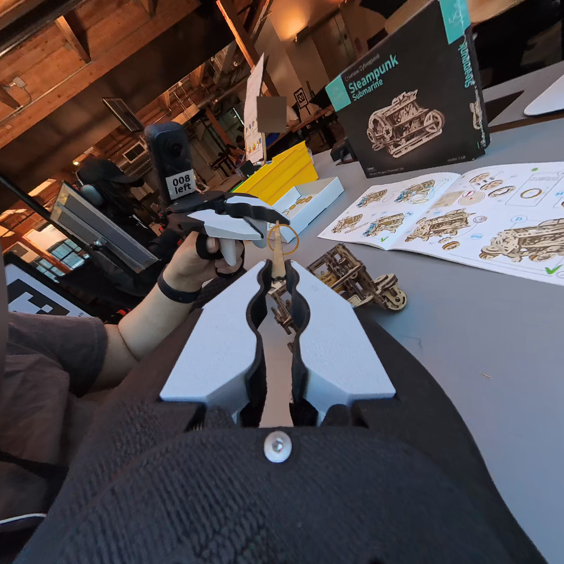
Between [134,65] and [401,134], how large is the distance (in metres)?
5.666

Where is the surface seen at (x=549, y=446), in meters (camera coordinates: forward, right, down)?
(0.112, 0.126, 0.078)

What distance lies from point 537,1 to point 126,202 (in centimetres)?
230.5

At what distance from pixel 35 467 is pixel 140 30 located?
5.791 metres

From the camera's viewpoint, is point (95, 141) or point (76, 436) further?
point (95, 141)

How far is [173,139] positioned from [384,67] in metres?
0.280

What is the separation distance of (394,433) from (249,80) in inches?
65.69

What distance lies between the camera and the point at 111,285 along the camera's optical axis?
3.720ft

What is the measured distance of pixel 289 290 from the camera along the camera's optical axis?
0.122m

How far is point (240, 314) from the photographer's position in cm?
9.1

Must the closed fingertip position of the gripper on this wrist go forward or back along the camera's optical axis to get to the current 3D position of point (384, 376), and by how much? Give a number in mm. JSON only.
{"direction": "back", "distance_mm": 84}

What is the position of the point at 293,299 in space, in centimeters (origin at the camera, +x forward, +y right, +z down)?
(10.9, 0.5, 0.8)

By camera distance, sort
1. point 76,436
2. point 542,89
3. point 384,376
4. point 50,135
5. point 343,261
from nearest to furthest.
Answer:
point 384,376
point 343,261
point 76,436
point 542,89
point 50,135

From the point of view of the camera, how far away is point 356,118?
38.5cm

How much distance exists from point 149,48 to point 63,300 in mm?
5364

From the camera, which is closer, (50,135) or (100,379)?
(100,379)

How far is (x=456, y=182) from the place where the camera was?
287mm

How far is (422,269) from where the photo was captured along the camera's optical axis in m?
0.230

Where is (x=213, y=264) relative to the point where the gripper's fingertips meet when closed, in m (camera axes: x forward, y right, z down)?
(0.181, -0.095, -0.011)

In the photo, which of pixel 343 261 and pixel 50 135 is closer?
pixel 343 261

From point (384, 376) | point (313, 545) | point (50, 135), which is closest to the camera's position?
point (313, 545)

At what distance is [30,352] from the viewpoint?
291 millimetres

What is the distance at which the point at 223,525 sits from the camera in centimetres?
4.0

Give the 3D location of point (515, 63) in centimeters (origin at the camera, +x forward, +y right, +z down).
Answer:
(156.6, 154.5, -144.8)

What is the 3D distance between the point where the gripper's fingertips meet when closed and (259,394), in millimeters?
151

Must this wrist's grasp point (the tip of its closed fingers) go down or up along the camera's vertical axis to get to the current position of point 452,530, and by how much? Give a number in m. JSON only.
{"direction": "down", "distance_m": 0.055}

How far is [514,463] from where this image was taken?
0.114 metres
